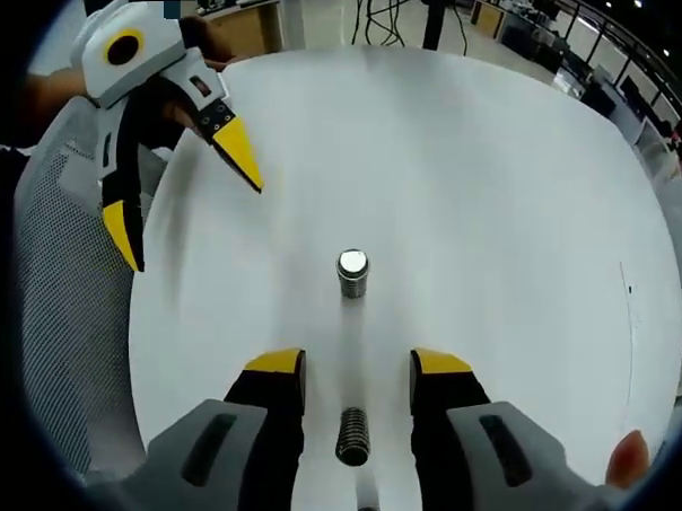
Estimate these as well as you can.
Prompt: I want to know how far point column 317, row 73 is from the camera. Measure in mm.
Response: 266

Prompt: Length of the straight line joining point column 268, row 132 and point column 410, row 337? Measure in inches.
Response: 9.1

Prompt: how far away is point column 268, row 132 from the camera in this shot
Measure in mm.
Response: 220

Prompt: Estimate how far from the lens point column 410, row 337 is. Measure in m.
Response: 0.144

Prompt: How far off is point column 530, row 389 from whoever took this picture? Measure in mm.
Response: 119

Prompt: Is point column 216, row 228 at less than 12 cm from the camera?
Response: No

